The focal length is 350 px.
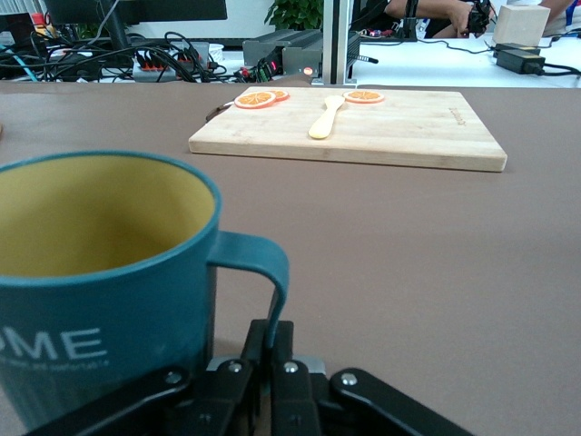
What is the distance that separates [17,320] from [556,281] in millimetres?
269

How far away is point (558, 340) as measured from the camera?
0.184 meters

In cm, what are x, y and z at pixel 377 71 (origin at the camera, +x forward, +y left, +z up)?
(77.0, -18.4, 33.1)

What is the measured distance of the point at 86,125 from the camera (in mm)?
490

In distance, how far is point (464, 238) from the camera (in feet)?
0.848

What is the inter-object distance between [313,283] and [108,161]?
0.137 metres

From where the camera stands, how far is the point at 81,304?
85 millimetres

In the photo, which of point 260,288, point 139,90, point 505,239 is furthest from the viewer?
point 139,90

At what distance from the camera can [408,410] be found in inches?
3.76

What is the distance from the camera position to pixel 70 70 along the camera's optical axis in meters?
0.762

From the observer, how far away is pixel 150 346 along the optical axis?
10.2 cm

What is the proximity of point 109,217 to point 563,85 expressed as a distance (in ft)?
2.475

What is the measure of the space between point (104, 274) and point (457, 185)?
313 millimetres

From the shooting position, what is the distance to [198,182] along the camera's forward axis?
126 millimetres

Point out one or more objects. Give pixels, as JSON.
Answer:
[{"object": "cup", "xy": [101, 272]}]

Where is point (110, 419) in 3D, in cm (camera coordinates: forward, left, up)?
(9.2, 4.8, -5.2)

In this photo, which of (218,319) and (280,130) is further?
(280,130)

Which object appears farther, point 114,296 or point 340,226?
point 340,226
